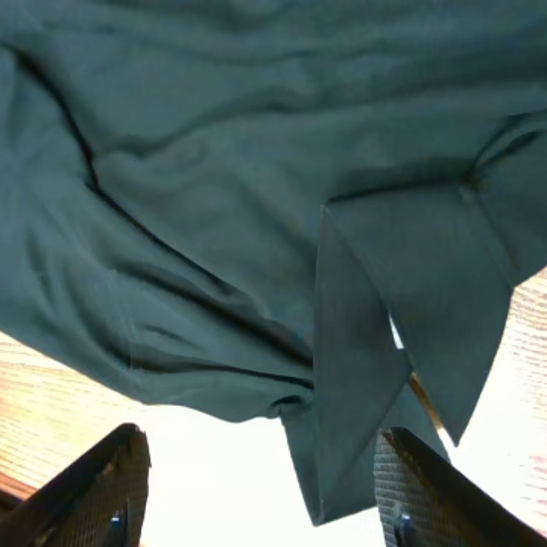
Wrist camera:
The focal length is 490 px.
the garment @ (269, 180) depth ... 0.27 metres
